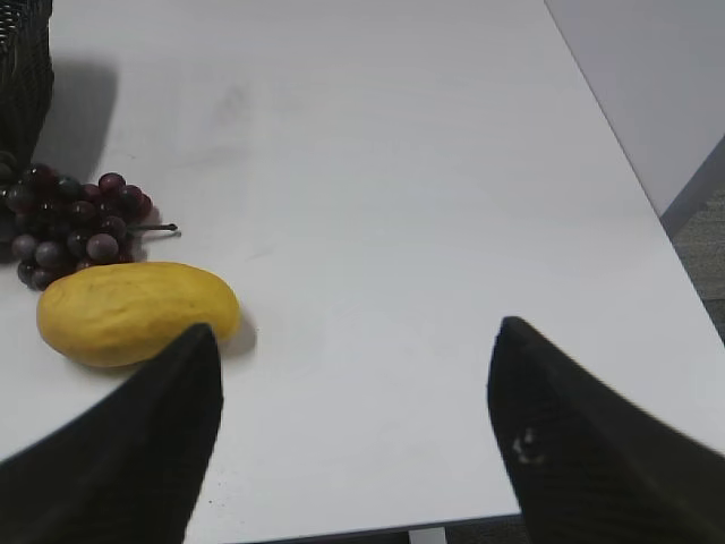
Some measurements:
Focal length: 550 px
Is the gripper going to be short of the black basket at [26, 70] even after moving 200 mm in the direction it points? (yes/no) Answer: yes
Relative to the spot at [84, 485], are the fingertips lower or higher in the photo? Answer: higher
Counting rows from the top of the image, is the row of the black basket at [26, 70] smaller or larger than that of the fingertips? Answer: smaller
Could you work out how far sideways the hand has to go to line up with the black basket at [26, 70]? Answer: 10.0 in to the left
